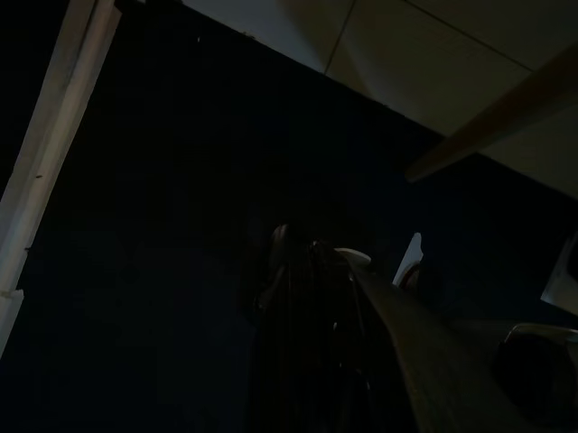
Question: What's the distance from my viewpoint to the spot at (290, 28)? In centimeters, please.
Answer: 62.9 centimeters.

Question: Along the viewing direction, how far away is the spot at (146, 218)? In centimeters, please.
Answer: 61.4 centimeters.

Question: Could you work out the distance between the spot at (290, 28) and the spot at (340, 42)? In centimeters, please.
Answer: 9.0 centimeters.

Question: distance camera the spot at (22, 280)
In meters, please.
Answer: 0.584 meters.

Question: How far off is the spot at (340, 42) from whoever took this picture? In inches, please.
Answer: 25.2 inches.

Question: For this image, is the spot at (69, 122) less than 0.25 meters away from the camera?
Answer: No.

